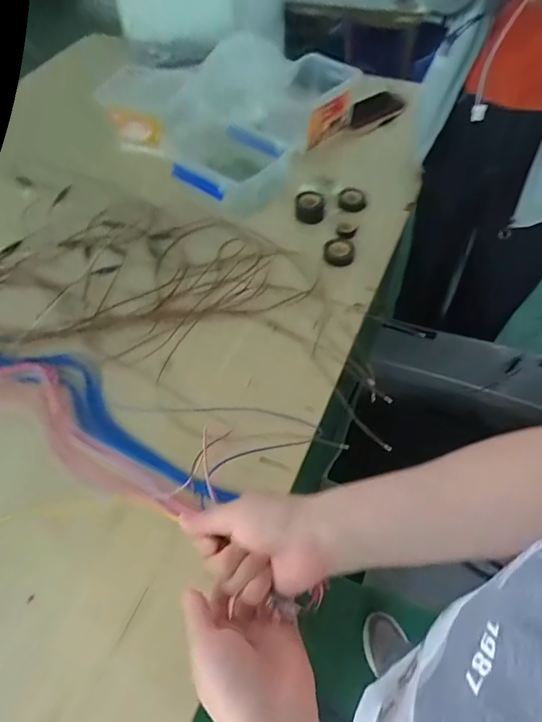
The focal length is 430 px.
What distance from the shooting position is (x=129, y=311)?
2.441 ft

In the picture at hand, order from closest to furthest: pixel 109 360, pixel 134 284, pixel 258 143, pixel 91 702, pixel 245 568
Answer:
1. pixel 245 568
2. pixel 91 702
3. pixel 109 360
4. pixel 134 284
5. pixel 258 143

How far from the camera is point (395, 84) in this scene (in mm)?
1025

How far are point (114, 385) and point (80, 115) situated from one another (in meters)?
0.84

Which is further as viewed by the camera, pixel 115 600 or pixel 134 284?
pixel 134 284

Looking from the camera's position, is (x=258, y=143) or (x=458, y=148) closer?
(x=458, y=148)

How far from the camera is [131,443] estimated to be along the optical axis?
2.024 ft

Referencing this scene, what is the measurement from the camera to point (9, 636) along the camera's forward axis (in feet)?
1.62

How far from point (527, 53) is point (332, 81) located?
0.52 meters

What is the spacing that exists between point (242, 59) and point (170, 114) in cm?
22.8

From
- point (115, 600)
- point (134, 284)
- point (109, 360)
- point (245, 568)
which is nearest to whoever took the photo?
point (245, 568)

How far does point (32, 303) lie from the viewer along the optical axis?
30.56 inches

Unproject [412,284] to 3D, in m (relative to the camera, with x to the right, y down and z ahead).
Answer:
(0.430, -0.234, 1.315)

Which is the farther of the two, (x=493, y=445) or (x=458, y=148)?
(x=458, y=148)

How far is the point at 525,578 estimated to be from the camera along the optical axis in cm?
21.4

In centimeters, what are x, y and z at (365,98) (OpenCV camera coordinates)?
(22.9, -63.3, 104.3)

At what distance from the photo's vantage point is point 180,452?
1.999 feet

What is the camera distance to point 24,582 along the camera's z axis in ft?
1.72

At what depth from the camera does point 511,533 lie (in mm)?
300

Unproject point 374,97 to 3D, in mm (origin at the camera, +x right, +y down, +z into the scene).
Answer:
(249, -633, 1036)

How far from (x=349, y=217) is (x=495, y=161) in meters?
0.28

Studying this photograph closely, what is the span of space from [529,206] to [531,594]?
3.036 ft

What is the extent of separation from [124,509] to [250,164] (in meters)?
0.73
